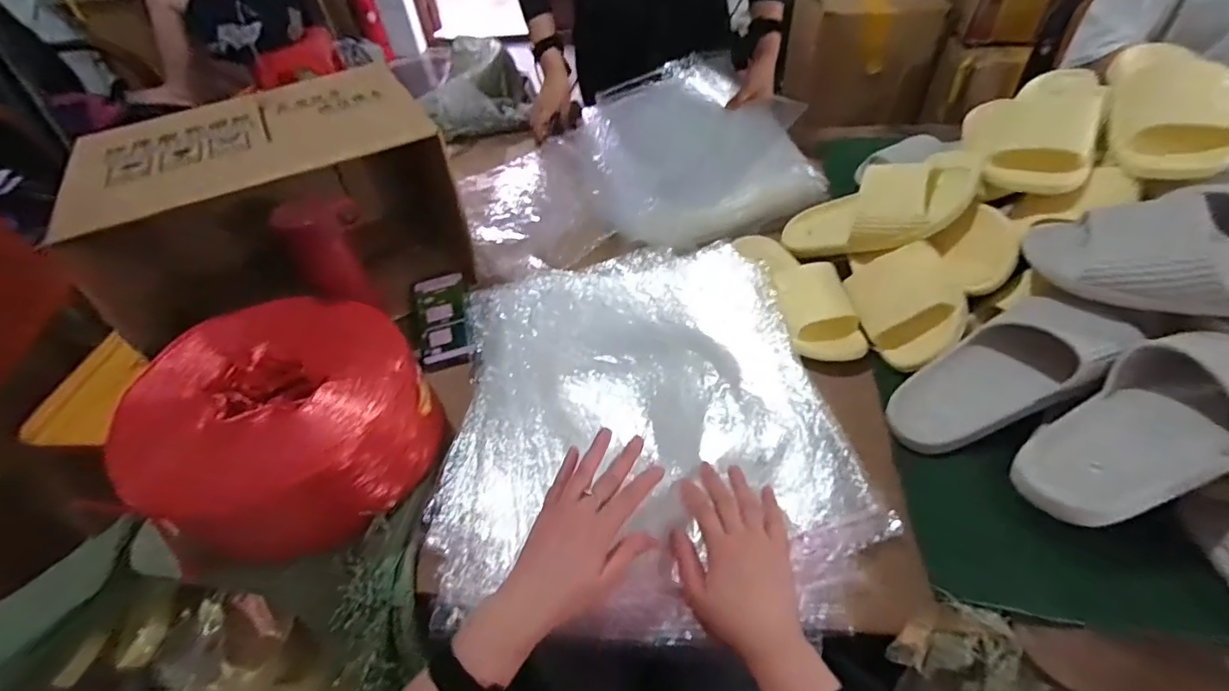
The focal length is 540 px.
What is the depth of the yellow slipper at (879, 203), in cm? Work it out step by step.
Edges: (782, 230), (978, 193)
True size across the line of sight ≈ 27.5 cm
Size in pixels = √((978 − 782)² + (230 − 193)²) = 199 px
Distance from the camera = focal length × true size / size in pixels = 540 × 27.5 / 199 = 74.6 cm
